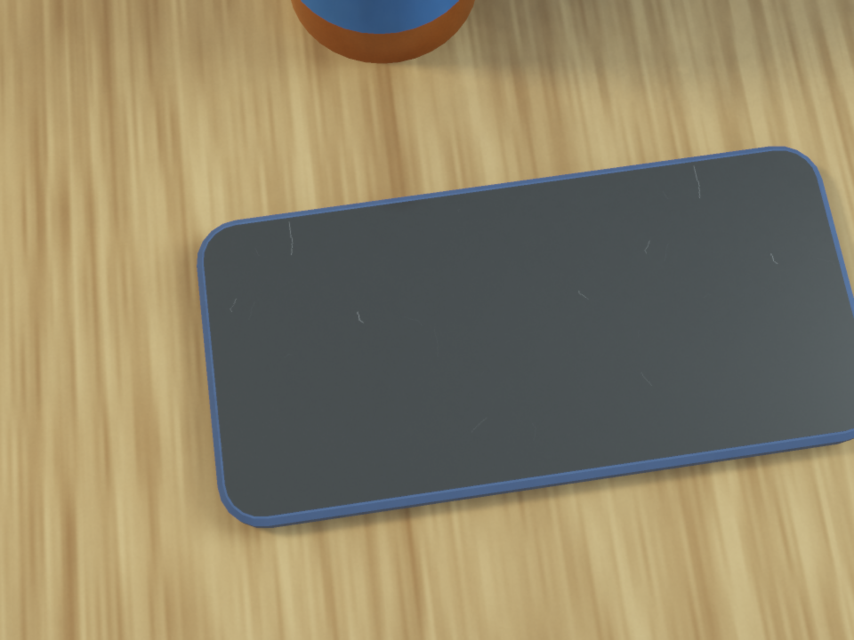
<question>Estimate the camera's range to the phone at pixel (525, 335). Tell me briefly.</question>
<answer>I'd estimate 25.8 cm.</answer>
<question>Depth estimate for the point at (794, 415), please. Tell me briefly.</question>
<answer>Somewhere near 25.3 cm.</answer>
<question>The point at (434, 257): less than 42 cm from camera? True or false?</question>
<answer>True.</answer>
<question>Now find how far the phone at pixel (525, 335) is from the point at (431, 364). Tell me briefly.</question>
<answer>About 2.3 cm.</answer>
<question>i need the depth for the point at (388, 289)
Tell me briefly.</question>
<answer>Close to 26.1 cm.</answer>
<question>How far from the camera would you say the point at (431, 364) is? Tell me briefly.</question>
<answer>25.6 cm, roughly.</answer>
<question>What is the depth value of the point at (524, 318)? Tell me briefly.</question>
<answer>Maybe 25.9 cm.</answer>
